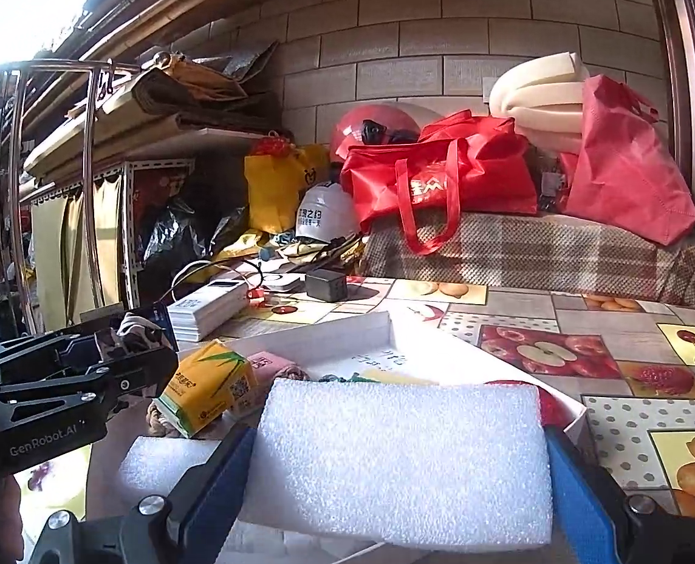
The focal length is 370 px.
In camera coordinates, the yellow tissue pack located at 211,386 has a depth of 242 millimetres.
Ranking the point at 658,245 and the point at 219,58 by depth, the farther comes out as the point at 219,58.
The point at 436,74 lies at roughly 966 millimetres from the camera.
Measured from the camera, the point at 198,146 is 978 millimetres away.
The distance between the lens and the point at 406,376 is 338 millimetres.
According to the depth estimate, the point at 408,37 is 971 millimetres from the camera.
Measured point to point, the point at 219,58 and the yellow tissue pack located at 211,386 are 1001 millimetres apart.
